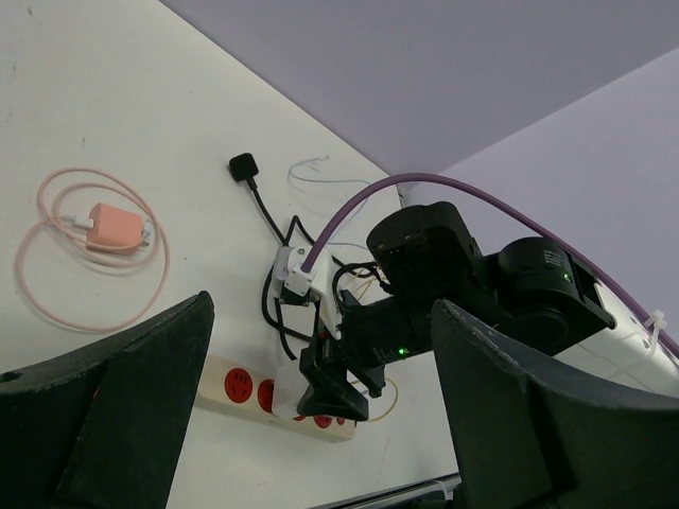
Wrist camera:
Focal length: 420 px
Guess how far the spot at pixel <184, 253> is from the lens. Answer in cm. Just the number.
48.9

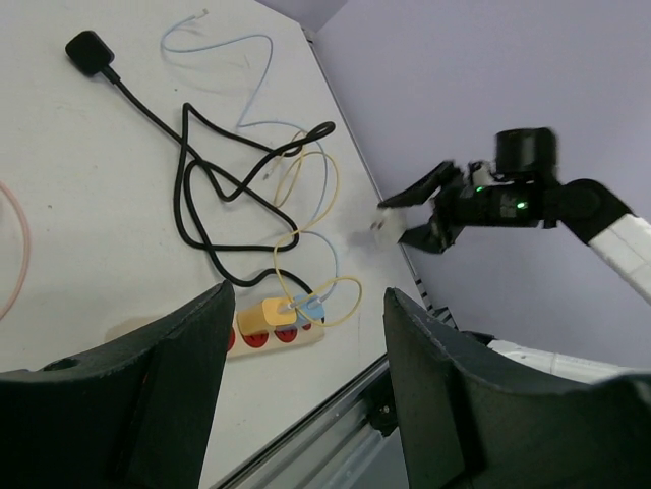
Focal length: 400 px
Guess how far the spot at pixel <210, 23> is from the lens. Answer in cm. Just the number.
62.5

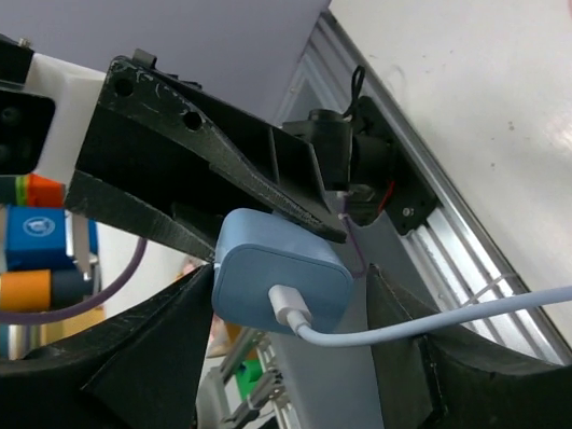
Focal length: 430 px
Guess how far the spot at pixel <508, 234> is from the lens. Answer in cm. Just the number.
39.8

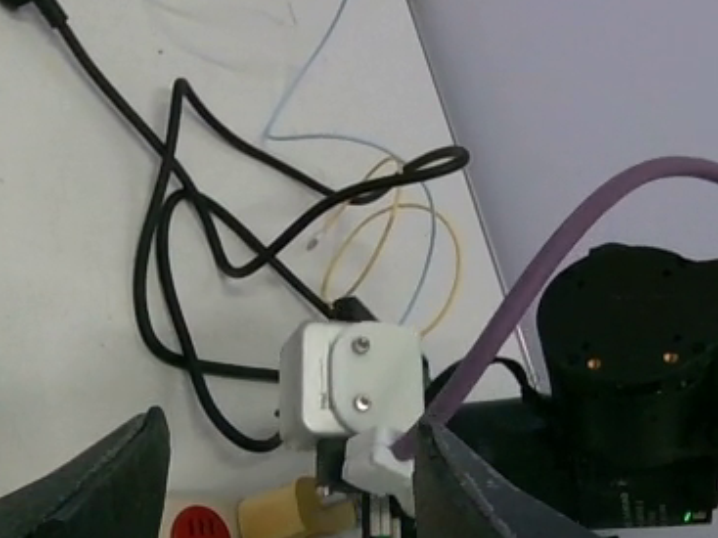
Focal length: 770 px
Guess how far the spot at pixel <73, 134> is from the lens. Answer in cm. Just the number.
43.2

